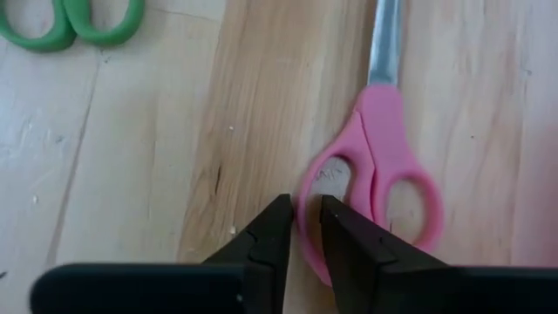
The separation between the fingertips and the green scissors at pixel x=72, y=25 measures 9.6 centimeters.
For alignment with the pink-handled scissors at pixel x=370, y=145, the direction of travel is right.
